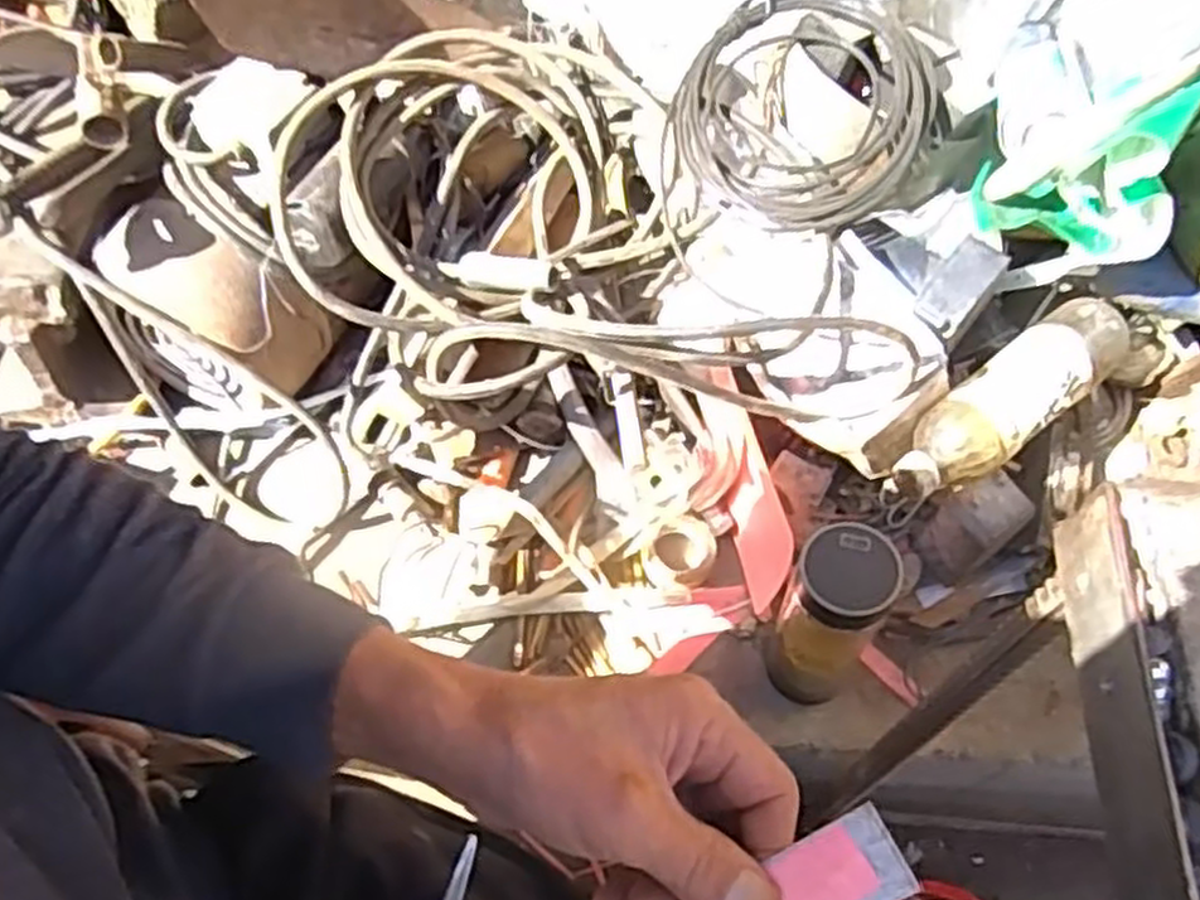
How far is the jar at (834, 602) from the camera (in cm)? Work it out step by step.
Edges: (878, 531), (777, 690)
Actual span ≈ 13.3 cm
Span in the image = √((878 - 777)² + (690 - 531)²) = 188 px
Focal length ≈ 940 px
Distance = focal length × actual span / span in the image = 940 × 13.3 / 188 = 66.5 cm
